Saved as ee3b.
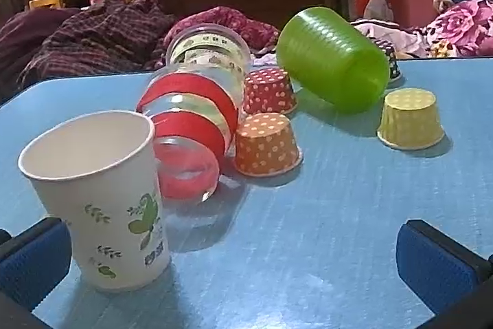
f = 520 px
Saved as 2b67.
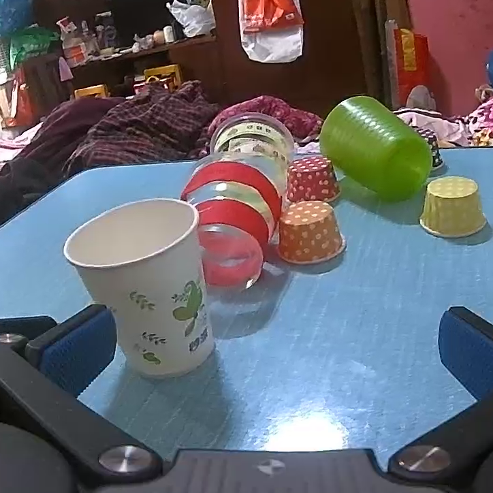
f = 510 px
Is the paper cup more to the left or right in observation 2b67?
left

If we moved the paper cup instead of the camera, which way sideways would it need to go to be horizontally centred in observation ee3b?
right

